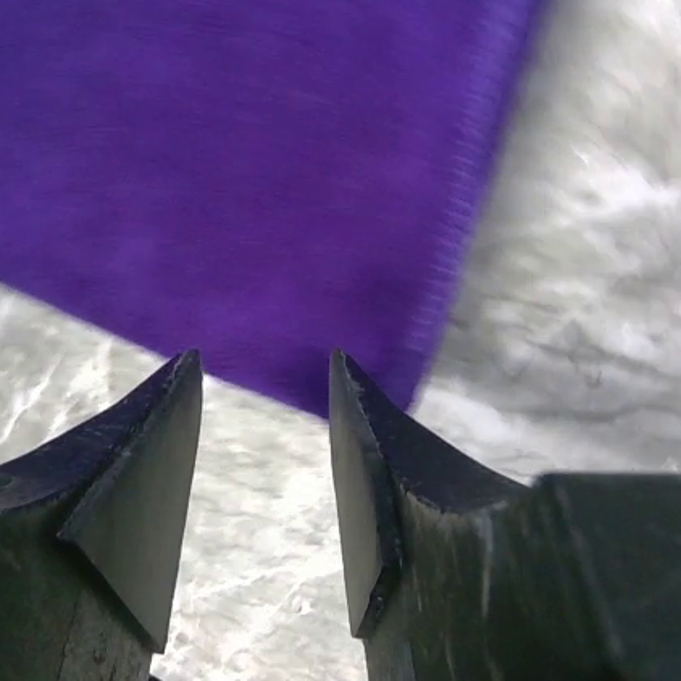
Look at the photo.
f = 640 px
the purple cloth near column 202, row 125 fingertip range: 8.2 cm.
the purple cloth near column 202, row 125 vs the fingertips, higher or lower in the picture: Higher.
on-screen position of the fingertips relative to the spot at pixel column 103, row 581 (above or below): Above.
